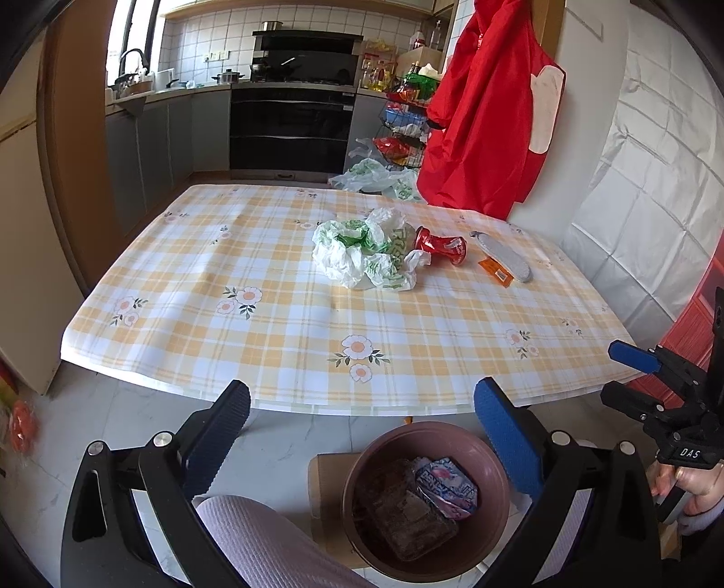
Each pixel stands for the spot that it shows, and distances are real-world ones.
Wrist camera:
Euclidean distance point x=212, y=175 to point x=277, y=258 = 1924 millimeters
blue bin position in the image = not in this picture
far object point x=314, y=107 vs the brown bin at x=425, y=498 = point x=314, y=107
